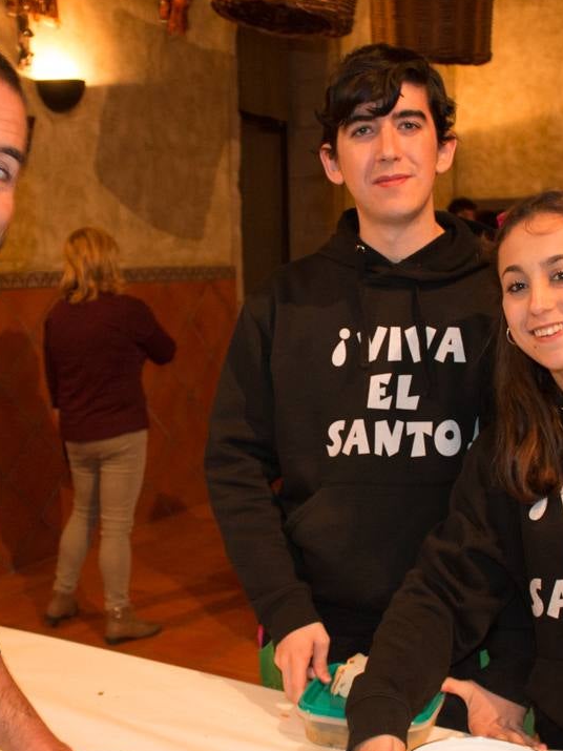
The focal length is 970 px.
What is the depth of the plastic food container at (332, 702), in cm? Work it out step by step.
Endpoints: (297, 701), (444, 701)
Physical size: about 22.1 cm
Size in the image = 444 - 297 = 147 px
Depth = focal length * physical size / size in the image = 970 * 22.1 / 147 = 145.8 cm
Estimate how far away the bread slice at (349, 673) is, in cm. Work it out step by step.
Endpoints: (360, 654), (335, 694)
Physical size: about 7.5 cm
Size in the image = sqrt((360 - 335)^2 + (694 - 654)^2) = 47 px
Depth = focal length * physical size / size in the image = 970 * 7.5 / 47 = 154.8 cm
